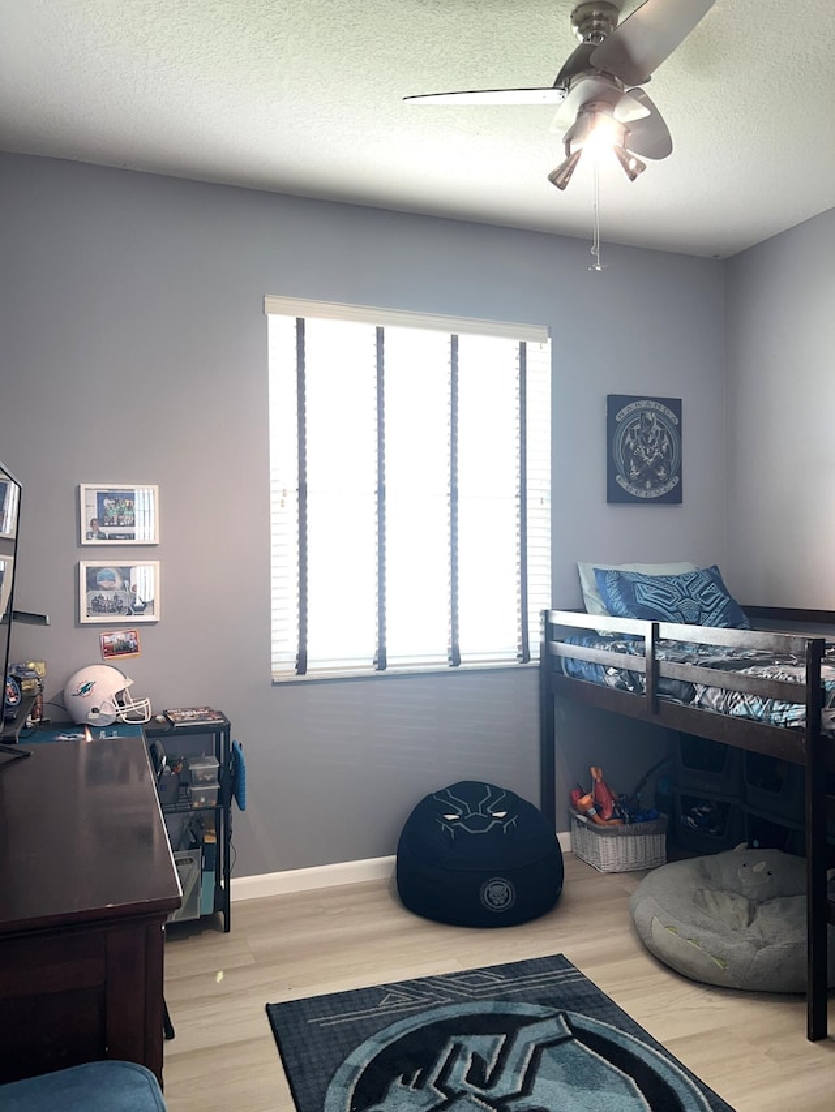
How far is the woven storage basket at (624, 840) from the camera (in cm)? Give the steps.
Edges: (570, 842), (666, 847)
Real size: about 38.9 cm
Size in pixels = sqrt((666 - 570)^2 + (847 - 842)^2) = 96 px
Focal length: about 840 px
Distance = focal length * real size / size in pixels = 840 * 38.9 / 96 = 340.4 cm
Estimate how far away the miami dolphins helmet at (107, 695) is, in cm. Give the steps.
Edges: (62, 699), (149, 700)
Real size: about 28.7 cm
Size in pixels = sqrt((149 - 62)^2 + (700 - 699)^2) = 87 px
Distance = focal length * real size / size in pixels = 840 * 28.7 / 87 = 277.1 cm
